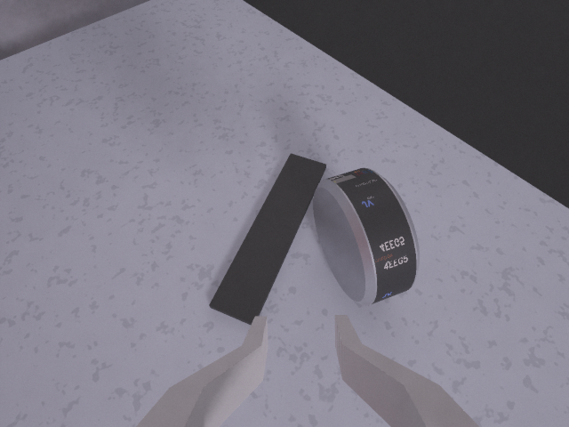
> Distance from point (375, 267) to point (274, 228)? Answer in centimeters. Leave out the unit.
10.7
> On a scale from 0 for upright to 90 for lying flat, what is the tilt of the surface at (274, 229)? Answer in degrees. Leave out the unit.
90
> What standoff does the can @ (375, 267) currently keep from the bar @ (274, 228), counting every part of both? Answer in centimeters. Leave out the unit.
1.8
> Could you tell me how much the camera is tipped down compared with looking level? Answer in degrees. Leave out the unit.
58
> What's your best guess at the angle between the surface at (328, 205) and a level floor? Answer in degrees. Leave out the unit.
90
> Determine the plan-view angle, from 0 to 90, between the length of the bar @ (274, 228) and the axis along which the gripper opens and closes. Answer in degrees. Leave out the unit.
67
